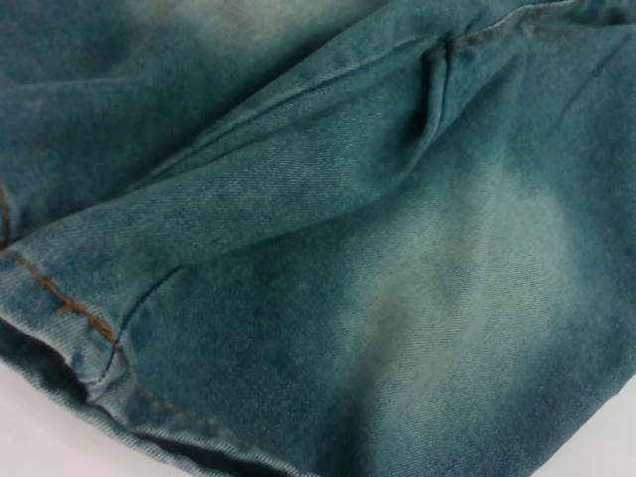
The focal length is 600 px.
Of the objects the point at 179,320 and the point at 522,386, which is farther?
the point at 522,386

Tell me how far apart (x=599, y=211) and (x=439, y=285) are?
12.2cm

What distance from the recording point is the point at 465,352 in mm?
263

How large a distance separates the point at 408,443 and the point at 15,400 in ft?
0.46

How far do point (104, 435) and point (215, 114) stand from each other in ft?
0.39

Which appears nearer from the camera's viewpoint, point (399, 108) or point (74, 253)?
point (74, 253)

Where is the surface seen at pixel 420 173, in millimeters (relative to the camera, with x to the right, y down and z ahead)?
(49, -31, 273)

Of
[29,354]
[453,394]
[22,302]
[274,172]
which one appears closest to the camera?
[22,302]

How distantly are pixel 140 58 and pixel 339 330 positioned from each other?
0.405 ft

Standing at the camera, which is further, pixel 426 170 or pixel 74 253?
pixel 426 170

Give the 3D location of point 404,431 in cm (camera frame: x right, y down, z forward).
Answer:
(3.6, 7.5, 23.9)

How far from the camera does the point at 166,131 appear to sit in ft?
0.72

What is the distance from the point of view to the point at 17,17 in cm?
21.1

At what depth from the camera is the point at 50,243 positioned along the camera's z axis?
168mm

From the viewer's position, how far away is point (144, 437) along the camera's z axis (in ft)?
0.64

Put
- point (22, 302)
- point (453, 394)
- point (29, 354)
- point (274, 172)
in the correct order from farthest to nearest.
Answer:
point (453, 394) → point (274, 172) → point (29, 354) → point (22, 302)

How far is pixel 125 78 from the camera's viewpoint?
0.20m

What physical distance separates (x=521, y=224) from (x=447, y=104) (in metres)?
0.07

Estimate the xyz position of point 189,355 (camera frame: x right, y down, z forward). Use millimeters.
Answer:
(-42, 39, 208)

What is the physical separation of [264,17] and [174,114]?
5.8cm

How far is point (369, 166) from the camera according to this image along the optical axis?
0.25 metres

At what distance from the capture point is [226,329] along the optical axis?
21.7 centimetres

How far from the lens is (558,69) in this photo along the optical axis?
35.0 centimetres
